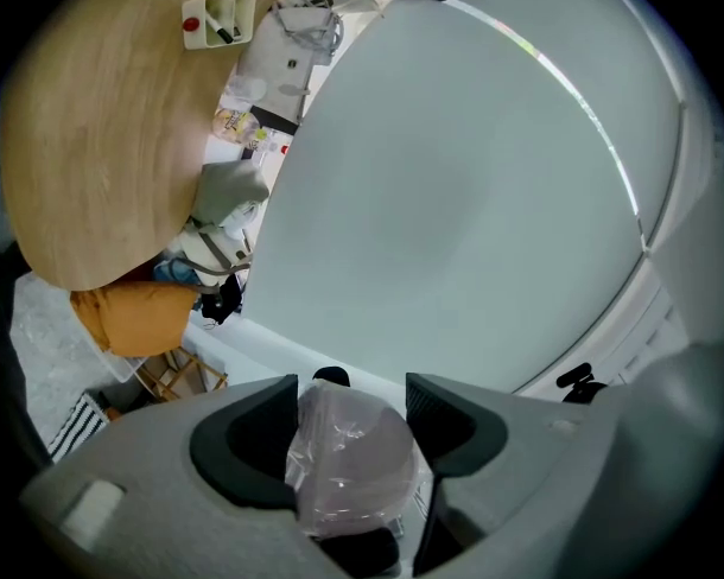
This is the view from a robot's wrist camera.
the depth at the spot at pixel (354,212)? Give it in centimetres. A rough figure will do. 61 cm
Find the distance between the spot at pixel (478,371) and the camera. Give it in centimetres. A rough figure will do. 91 cm
Does the spot at pixel (432,235) sit beyond the 100 cm mark from the camera? True or false? false
does the camera sit more than 30 cm from the spot at pixel (370,184)
True or false? true
Measured from the camera, is the spot at pixel (202,211) farther than the spot at pixel (307,274)? True or false? false
